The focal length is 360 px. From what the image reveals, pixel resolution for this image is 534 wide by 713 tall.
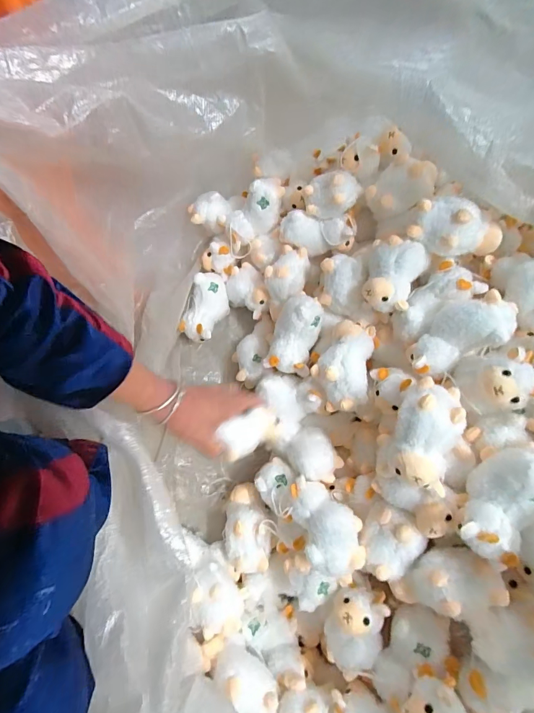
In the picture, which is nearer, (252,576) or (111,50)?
(111,50)

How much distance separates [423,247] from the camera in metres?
0.481

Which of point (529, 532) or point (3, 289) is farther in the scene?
point (529, 532)

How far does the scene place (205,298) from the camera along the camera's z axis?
634mm

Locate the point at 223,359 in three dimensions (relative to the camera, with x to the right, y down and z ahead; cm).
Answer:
(-8.1, 0.6, 67.3)

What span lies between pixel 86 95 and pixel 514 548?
609 millimetres

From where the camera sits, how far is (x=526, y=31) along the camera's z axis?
1.306ft

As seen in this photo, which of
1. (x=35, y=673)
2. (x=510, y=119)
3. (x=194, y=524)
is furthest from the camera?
(x=194, y=524)

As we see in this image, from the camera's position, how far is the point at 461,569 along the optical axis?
0.388 m

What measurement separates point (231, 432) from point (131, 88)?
41.6cm

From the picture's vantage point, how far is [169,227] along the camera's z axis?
0.672 meters

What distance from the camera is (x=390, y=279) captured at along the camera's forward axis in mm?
480

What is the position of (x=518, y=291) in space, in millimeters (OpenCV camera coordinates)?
(305, -79, 440)

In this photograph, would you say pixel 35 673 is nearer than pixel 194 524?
Yes

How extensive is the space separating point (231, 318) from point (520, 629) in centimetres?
57.2

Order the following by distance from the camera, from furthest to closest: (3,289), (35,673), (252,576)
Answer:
1. (252,576)
2. (3,289)
3. (35,673)

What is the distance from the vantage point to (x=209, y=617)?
505mm

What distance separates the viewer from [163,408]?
457 mm

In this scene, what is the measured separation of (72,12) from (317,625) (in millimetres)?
782

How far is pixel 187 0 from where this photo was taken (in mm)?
380

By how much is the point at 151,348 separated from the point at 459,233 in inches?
17.85

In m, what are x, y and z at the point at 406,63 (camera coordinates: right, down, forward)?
(0.145, -0.304, 0.377)

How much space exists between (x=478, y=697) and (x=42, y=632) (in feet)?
1.367
